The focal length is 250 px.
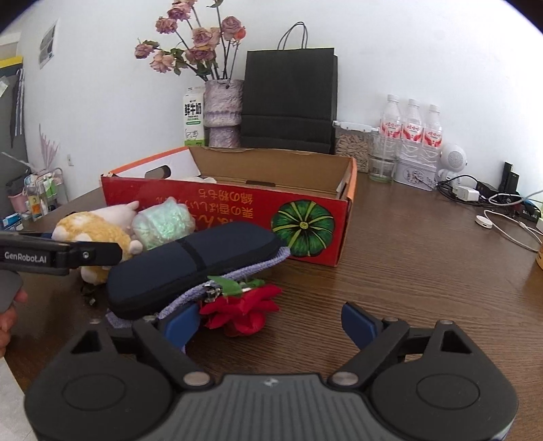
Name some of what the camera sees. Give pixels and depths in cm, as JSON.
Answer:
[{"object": "case", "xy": [193, 264], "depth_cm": 16.4}, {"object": "purple pouch", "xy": [245, 269], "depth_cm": 17.2}, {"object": "red fabric flower", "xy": [245, 310], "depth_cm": 14.3}]

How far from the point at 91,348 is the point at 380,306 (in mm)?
204

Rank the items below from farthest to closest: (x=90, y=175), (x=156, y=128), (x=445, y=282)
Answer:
(x=90, y=175) > (x=156, y=128) > (x=445, y=282)

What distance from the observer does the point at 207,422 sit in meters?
0.040

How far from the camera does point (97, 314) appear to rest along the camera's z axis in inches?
6.79

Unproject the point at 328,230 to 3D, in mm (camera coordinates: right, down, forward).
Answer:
(50, -13, 223)

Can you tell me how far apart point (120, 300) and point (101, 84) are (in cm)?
134.7

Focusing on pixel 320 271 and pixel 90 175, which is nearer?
pixel 320 271

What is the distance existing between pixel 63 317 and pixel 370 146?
2.156 ft

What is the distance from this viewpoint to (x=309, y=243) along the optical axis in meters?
0.236

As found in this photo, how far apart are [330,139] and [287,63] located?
0.783ft

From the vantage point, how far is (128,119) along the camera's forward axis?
35.57 inches

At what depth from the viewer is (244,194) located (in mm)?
231

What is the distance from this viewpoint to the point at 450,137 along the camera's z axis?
545 mm

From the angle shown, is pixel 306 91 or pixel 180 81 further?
pixel 180 81

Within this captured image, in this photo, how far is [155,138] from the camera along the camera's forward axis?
903 mm

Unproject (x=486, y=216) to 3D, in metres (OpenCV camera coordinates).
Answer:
(0.475, -0.062, 0.408)

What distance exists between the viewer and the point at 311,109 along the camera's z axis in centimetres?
56.9
